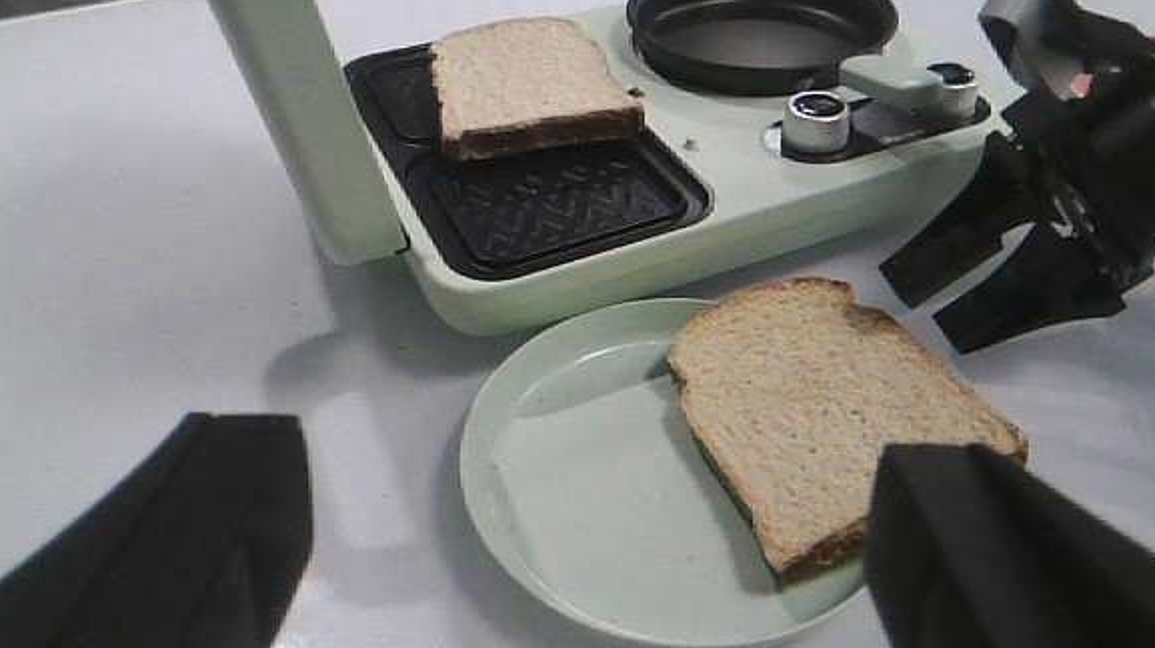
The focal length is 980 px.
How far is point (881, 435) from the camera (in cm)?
39.5
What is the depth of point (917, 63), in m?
0.59
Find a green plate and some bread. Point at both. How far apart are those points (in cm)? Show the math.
Green plate: pixel (597, 503), depth: about 40.2 cm
Bread: pixel (801, 381), depth: about 42.5 cm
Offset across the image: about 10.0 cm
Depth offset = 42.5 - 40.2 = 2.3 cm
Straight-line distance = sqrt(offset across the image^2 + depth offset^2) = sqrt(10.0^2 + 2.3^2) = 10.3 cm
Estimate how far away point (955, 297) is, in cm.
50.5
